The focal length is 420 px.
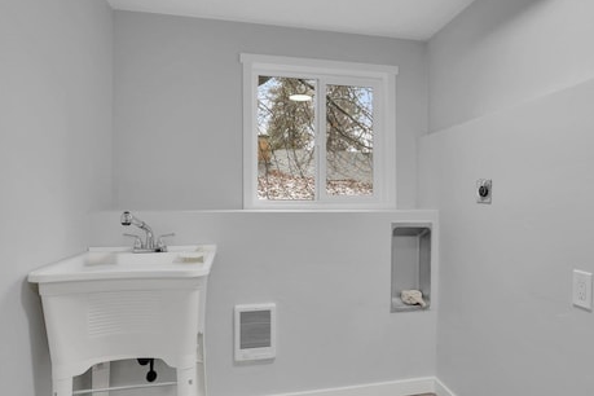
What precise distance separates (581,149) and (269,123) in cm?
186

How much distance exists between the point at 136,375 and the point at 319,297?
107cm

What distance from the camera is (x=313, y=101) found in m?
2.85

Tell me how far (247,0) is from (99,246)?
1.55m

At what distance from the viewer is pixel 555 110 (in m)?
1.58

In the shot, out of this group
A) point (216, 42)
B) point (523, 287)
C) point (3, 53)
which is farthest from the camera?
point (216, 42)

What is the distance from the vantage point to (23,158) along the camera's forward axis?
5.24ft

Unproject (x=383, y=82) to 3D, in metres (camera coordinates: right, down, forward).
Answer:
(0.61, -0.81, 2.88)

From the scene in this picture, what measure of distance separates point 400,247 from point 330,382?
0.94m

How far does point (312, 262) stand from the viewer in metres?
2.49

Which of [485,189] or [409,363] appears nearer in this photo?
[485,189]

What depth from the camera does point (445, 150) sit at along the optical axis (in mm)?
2463

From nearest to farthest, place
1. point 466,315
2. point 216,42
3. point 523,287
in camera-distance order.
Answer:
point 523,287 < point 466,315 < point 216,42

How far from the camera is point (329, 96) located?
2867mm

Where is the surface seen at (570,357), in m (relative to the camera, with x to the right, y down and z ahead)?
(1.04, 0.61, 1.51)

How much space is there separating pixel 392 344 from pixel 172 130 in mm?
1884

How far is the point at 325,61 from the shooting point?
107 inches

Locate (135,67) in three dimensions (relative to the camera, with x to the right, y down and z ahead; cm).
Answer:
(-94, -77, 258)

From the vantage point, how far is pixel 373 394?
254 centimetres

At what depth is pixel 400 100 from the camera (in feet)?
9.31

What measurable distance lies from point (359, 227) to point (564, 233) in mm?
1191

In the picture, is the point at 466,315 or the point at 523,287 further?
the point at 466,315

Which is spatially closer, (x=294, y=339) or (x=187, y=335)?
(x=187, y=335)
